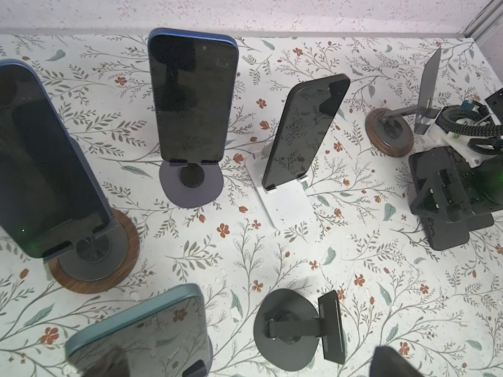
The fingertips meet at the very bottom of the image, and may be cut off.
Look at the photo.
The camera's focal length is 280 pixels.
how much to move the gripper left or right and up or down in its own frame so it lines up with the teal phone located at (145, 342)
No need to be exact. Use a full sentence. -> To center the teal phone located at (145, 342) on the tool axis, the gripper moves 63 mm left and 57 mm down.
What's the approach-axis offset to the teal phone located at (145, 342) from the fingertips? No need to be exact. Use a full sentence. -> Along the gripper's pointing direction, the teal phone located at (145, 342) lies ahead of the fingertips by 55 mm.
